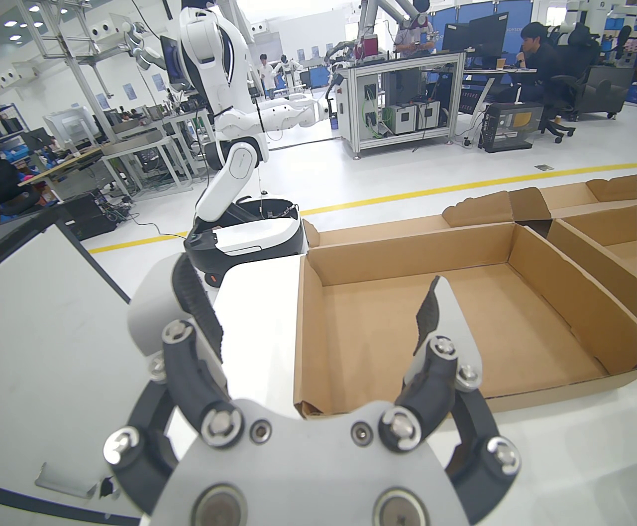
The estimated depth of the surface at (345,202) from the camera is 214 cm.
The estimated depth of the surface at (553,242) from the camera is 33 cm.
The estimated depth of the surface at (308,62) from the camera is 432 cm.
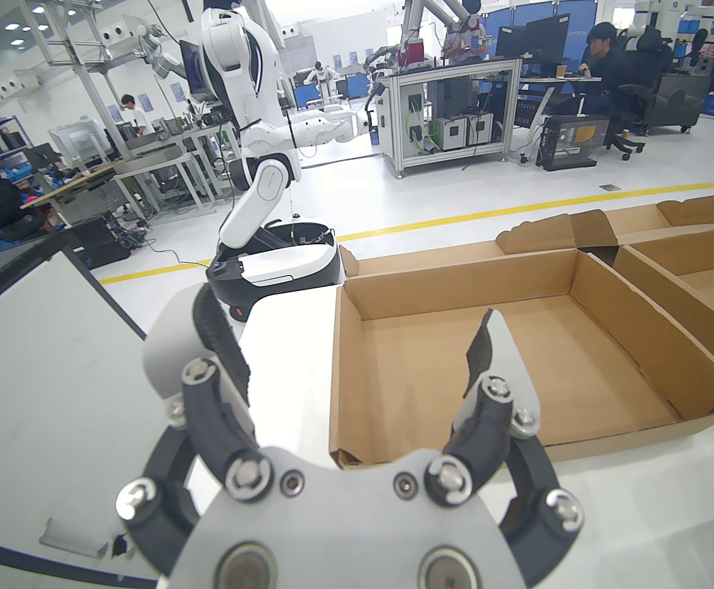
The estimated depth of the surface at (201,337) from the camera is 9 cm.
The estimated depth of the surface at (91,399) from the camera is 38 cm.
The estimated depth of the surface at (457,396) from the camera is 28 cm.
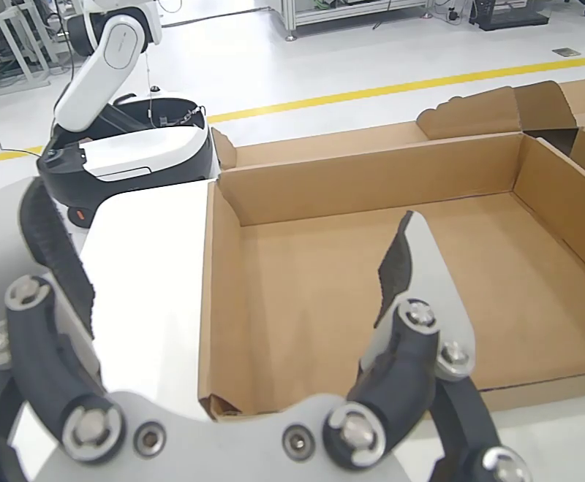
The estimated depth of the surface at (435,201) from the camera is 40 cm.
The estimated depth of the surface at (402,27) from the camera is 269 cm.
The estimated depth of the surface at (532,157) from the camera is 37 cm.
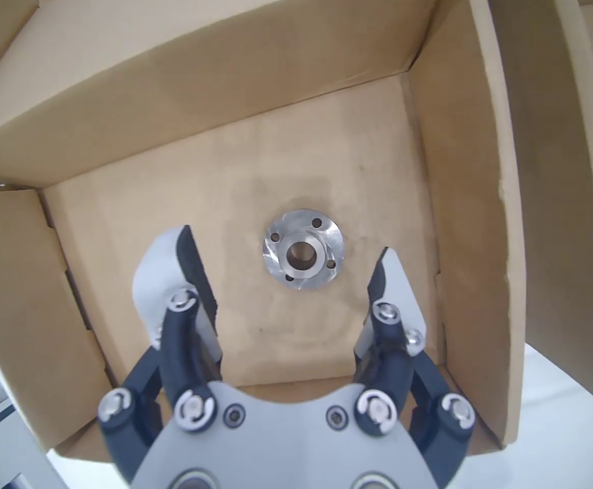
The estimated depth of the surface at (127,145) from the camera is 16 cm.
The estimated depth of the surface at (327,379) from the camera is 19 cm.
The estimated depth of the surface at (546,139) from the camera is 11 cm.
